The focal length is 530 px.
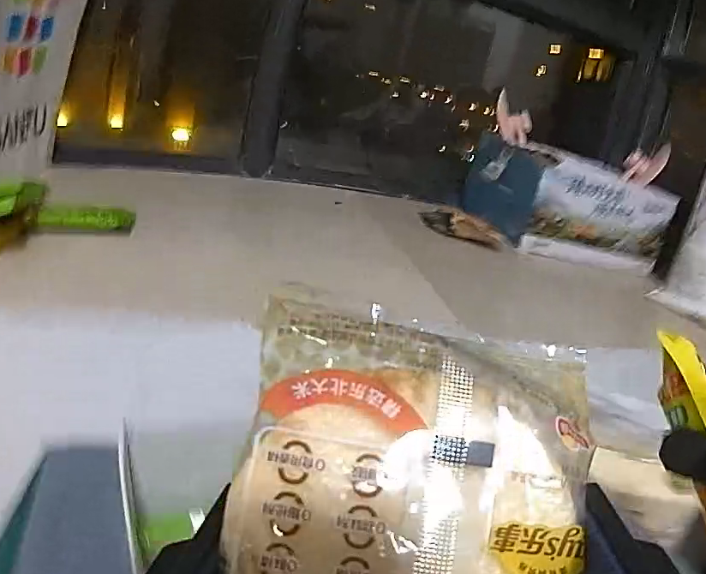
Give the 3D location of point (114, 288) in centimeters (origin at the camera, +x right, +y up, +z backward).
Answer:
(-20.5, 0.4, -42.1)

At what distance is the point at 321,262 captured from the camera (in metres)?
0.567

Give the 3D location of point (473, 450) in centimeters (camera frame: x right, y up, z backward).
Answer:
(2.3, -3.2, -9.7)

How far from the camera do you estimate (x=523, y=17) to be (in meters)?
0.873

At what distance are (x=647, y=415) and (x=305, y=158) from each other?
72.1 centimetres

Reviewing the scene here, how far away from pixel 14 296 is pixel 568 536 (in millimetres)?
436

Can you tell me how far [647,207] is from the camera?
0.793m

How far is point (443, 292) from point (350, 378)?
1.504 ft

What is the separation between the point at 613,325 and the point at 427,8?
2.088 ft

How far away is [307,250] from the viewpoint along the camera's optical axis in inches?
23.18

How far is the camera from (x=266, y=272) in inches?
20.03

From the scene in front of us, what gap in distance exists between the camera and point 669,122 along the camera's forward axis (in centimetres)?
91.1

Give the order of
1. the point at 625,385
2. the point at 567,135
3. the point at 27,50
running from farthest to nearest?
the point at 567,135 → the point at 27,50 → the point at 625,385

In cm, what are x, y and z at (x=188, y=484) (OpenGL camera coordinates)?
(-11.1, -12.5, -31.6)

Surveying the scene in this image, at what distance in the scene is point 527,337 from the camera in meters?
0.490

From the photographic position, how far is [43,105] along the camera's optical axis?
2.286 ft

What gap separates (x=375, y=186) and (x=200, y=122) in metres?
0.335

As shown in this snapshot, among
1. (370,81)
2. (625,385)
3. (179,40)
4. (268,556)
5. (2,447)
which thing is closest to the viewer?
(268,556)

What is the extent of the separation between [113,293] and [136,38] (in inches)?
23.02

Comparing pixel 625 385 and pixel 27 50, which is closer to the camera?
pixel 625 385

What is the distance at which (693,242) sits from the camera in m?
0.748

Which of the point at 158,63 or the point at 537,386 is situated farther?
the point at 158,63

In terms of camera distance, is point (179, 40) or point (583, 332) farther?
point (179, 40)
